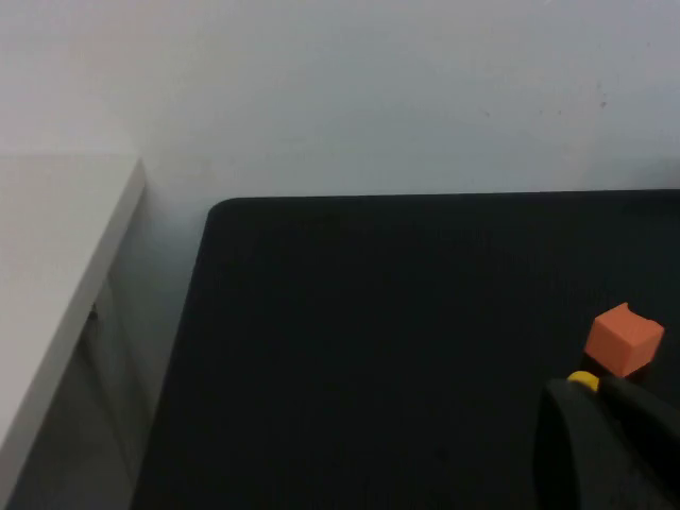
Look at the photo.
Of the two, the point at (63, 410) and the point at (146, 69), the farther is the point at (63, 410).
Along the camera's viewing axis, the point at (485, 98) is 27.5 inches out.
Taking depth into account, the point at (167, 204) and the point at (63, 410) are 16.3 inches apart.
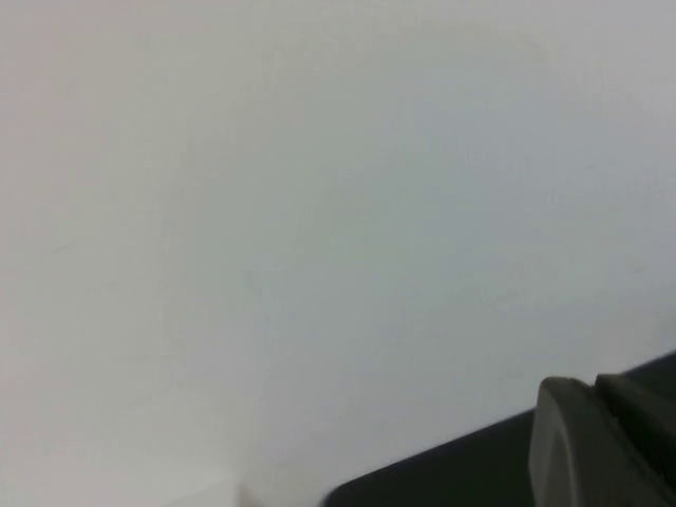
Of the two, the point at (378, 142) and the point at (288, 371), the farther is the point at (288, 371).
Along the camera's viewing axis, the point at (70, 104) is 21.0 inches out.
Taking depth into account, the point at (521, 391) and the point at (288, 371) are 10.3 inches apart.
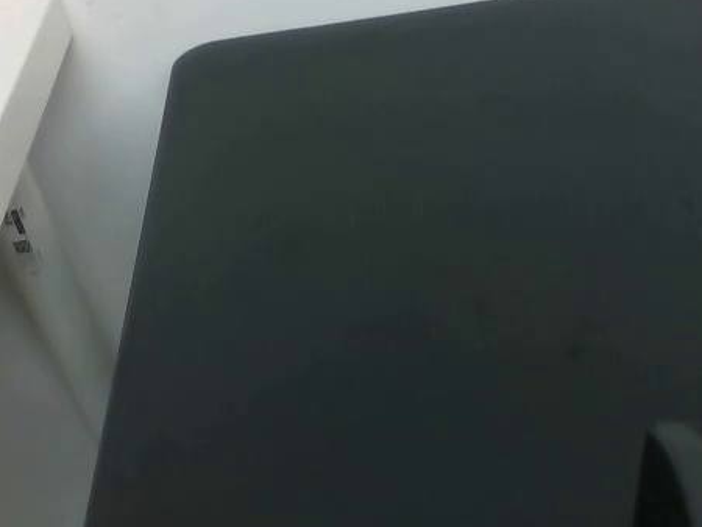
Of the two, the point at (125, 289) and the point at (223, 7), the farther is the point at (125, 289).
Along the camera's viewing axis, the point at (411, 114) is 23.6 inches out.
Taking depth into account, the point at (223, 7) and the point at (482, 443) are 17.4 inches apart.
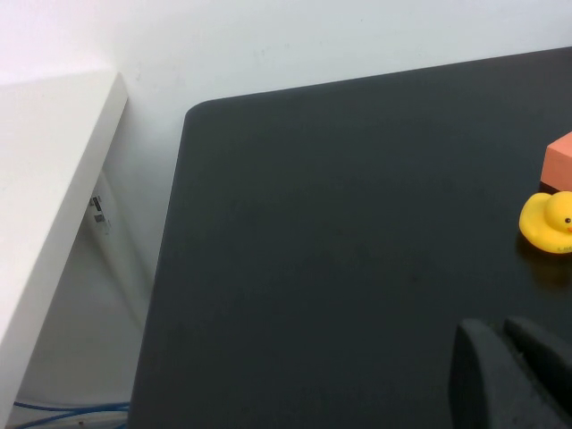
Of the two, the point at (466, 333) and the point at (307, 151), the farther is the point at (307, 151).
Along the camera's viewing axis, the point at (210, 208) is 20.8 inches out.
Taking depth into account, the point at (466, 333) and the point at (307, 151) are 19.4 inches apart.
